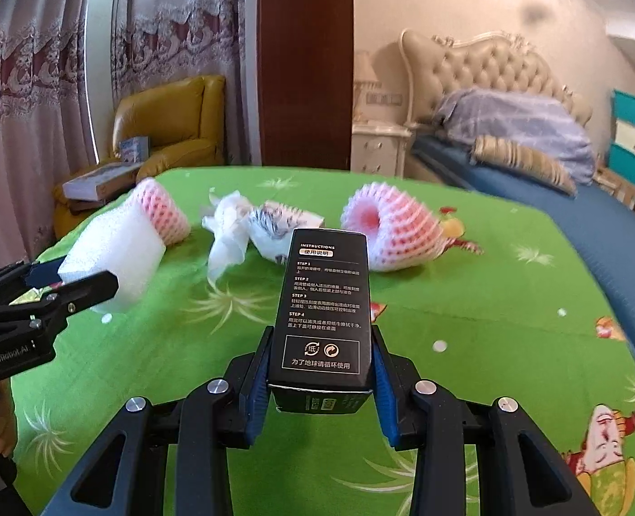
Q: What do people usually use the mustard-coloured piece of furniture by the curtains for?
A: Sitting and relaxing.
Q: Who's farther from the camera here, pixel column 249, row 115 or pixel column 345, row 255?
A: pixel column 249, row 115
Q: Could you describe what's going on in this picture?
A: A gripper with dark jaws is holding a small printed carton above a table with a bright green patterned cloth. Foam netting, crumpled white wrapping and a white foam piece held by a second gripper are also in view. Behind the table are a yellow-brown armchair, curtains and a bed with a tufted headboard.
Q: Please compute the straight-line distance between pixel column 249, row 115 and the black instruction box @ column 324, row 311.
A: 168.5 centimetres
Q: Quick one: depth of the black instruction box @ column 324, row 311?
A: 11.0 centimetres
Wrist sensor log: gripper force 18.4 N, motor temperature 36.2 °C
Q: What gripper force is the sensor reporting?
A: 18.4 N
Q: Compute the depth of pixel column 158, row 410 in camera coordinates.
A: 6.7 centimetres
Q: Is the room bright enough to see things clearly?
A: Yes, it's well lit.
